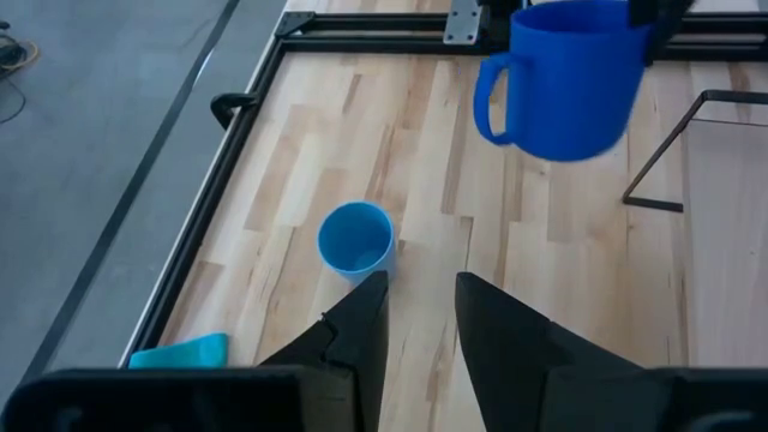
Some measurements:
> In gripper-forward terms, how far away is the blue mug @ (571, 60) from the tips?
14.3 centimeters.
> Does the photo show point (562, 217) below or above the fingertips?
Above.
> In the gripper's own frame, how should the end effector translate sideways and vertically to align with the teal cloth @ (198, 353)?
Left: 23.6 centimeters, down: 25.0 centimeters.
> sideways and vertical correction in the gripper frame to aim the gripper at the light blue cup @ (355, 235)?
Left: 4.8 centimeters, down: 11.7 centimeters.
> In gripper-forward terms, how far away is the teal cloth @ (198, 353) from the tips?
28.1 centimeters.
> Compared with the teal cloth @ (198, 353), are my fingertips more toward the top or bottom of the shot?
Top.
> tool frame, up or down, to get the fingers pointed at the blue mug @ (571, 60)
Up.
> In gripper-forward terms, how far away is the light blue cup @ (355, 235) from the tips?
32.5 centimeters.
